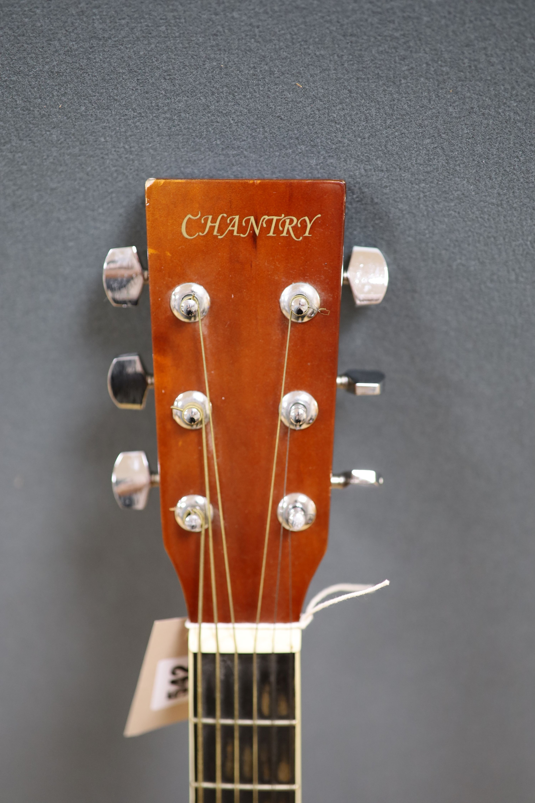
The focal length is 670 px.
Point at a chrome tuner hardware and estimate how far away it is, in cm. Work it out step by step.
Location: (123, 276)
Endpoints: (123, 248), (124, 306)
Span in the image = sqrt((124 - 123)^2 + (306 - 248)^2) = 58 px
True span: about 2.1 cm
Distance from the camera = focal length * true span / span in the image = 670 * 2.1 / 58 = 24.3 cm
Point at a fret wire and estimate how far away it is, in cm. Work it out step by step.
Location: (246, 786)
Endpoints: (190, 784), (299, 787)
Span in the image = sqrt((299 - 190)^2 + (787 - 784)^2) = 109 px
True span: about 4.2 cm
Distance from the camera = focal length * true span / span in the image = 670 * 4.2 / 109 = 25.8 cm
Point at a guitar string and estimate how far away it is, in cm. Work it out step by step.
Location: (273, 641)
Endpoints: (273, 802), (289, 426)
Span in the image = sqrt((289 - 273)^2 + (802 - 426)^2) = 376 px
True span: about 14.4 cm
Distance from the camera = focal length * true span / span in the image = 670 * 14.4 / 376 = 25.7 cm
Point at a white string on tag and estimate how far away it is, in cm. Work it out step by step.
Location: (332, 590)
Endpoints: (299, 617), (388, 580)
Span in the image = sqrt((388 - 299)^2 + (617 - 580)^2) = 96 px
True span: about 3.9 cm
Distance from the camera = focal length * true span / span in the image = 670 * 3.9 / 96 = 27.2 cm
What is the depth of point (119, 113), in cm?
26.4
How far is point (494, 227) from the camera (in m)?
0.28
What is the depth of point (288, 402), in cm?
24.1
